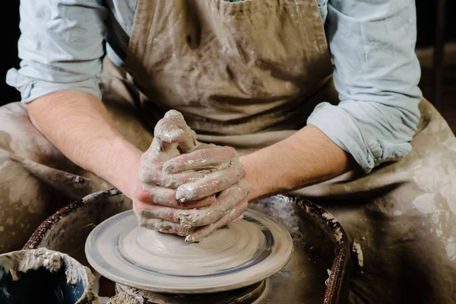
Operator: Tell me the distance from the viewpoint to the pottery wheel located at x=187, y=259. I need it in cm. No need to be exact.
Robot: 116
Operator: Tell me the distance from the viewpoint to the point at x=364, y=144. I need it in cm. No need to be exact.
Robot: 137
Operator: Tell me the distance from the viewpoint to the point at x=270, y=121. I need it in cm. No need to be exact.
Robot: 158
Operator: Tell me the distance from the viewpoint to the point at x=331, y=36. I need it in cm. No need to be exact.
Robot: 142
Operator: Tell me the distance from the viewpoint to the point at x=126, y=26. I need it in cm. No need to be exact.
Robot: 145
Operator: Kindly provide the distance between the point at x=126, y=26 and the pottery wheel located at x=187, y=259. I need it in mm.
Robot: 496
